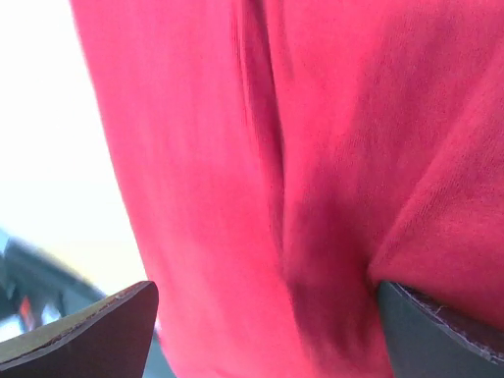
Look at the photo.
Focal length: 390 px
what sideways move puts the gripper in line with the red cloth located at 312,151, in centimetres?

1.7 centimetres right

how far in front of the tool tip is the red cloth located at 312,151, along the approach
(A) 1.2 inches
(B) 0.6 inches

(A) 1.2 inches

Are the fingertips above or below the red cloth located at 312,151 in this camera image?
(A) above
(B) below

(B) below

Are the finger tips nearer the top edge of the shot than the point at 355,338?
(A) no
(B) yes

(B) yes

